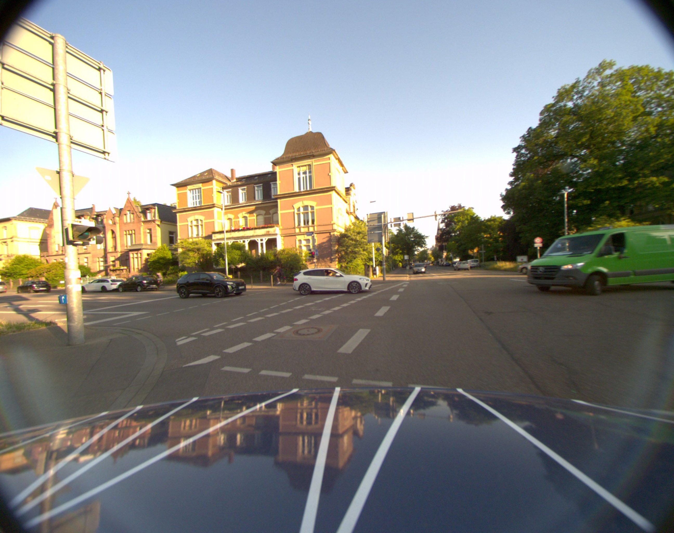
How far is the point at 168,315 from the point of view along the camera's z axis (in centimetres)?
968

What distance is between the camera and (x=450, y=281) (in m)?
17.7

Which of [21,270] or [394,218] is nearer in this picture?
[394,218]

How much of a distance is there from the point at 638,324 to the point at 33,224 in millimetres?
83264

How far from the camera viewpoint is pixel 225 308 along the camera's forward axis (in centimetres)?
1075

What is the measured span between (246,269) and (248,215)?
782 centimetres

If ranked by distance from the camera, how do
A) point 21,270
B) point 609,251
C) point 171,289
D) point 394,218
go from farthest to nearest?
1. point 21,270
2. point 171,289
3. point 394,218
4. point 609,251

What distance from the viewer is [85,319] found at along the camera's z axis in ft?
32.2

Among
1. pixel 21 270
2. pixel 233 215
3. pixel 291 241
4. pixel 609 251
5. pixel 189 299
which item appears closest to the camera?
pixel 609 251

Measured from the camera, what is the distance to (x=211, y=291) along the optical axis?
13646 mm

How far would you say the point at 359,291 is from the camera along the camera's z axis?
12.2 metres

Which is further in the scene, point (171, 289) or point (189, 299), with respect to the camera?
point (171, 289)

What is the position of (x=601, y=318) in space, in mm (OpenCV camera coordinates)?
(6516, 1227, 5869)

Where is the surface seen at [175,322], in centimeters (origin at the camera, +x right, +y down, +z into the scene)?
(-568, 185, 827)

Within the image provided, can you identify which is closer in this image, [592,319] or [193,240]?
[592,319]

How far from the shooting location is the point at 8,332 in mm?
7185

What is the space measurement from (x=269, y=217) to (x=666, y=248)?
106 ft

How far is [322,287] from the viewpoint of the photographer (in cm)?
1263

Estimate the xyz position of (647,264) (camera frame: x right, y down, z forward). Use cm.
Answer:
(1064, -17, 816)

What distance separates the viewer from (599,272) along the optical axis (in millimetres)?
8019

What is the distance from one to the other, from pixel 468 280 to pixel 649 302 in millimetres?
10905

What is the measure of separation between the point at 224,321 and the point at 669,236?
15713 mm

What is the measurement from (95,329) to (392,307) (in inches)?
396
